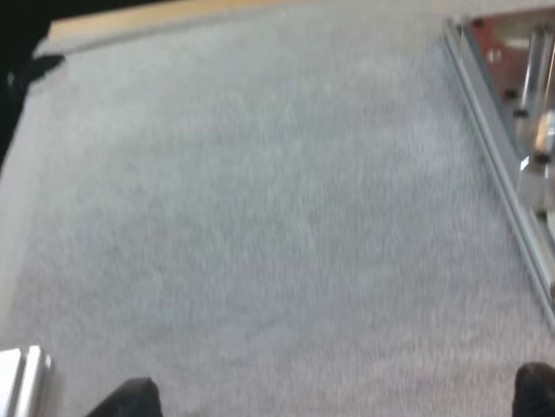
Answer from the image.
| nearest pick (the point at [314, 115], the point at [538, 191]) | the point at [538, 191] |
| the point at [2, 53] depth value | 98.1 cm |
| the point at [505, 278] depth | 39.2 cm |
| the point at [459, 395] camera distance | 34.3 cm |
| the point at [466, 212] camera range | 43.6 cm |
